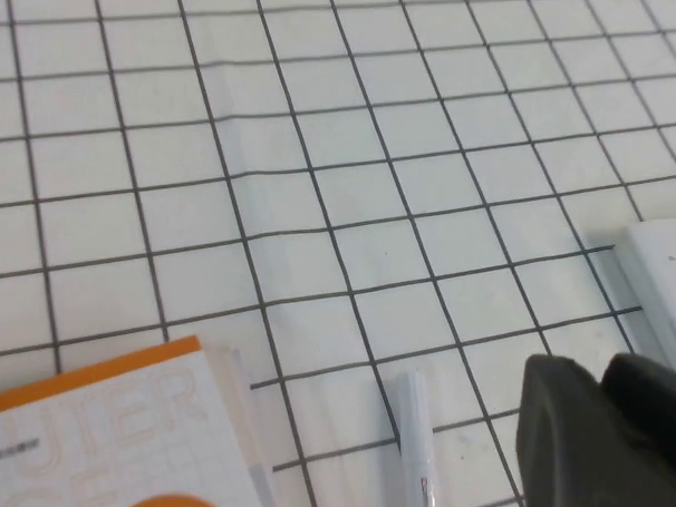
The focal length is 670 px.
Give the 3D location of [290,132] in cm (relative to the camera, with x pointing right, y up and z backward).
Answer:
(-2.8, 7.2, -39.8)

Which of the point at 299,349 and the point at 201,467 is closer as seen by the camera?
the point at 201,467

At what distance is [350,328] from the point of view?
1.135 ft

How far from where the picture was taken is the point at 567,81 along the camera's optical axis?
0.460 meters

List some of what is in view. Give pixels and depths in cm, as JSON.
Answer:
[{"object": "white pen", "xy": [413, 434], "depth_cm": 32.5}]

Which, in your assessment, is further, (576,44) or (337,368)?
(576,44)

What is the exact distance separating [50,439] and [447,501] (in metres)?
0.175

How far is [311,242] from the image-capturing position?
36.6 cm

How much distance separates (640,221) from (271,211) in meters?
0.224

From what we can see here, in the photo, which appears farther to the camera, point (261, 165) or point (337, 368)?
point (261, 165)

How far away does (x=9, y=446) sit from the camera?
0.247m

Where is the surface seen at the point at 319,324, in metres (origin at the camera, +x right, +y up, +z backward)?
(-0.009, -0.036, -0.343)

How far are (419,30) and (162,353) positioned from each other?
29.2 centimetres

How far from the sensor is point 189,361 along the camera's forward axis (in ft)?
0.901

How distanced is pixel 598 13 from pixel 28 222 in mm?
409

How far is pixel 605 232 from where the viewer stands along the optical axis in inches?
15.97

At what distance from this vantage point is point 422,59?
0.445 m

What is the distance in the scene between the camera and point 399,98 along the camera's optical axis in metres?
0.426
